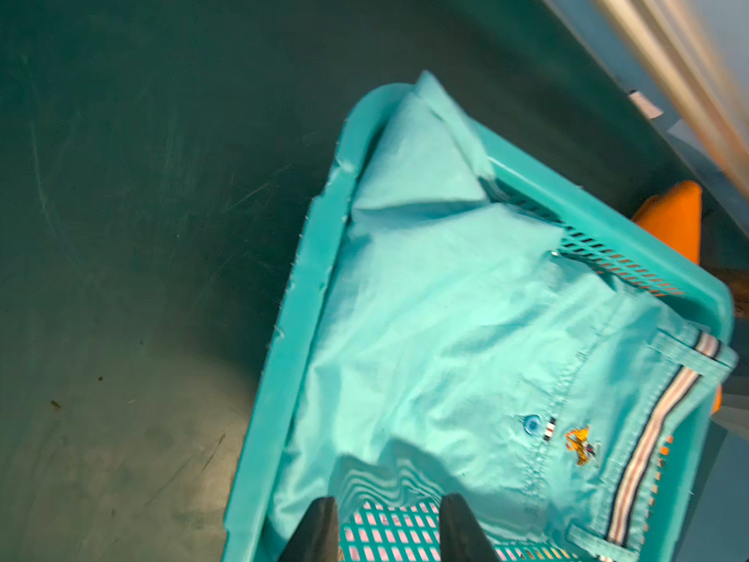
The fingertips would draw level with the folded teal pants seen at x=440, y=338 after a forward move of 0.121m.
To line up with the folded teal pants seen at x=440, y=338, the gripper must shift right.
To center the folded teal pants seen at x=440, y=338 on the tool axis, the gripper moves 0.028m to the right and 0.047m down.
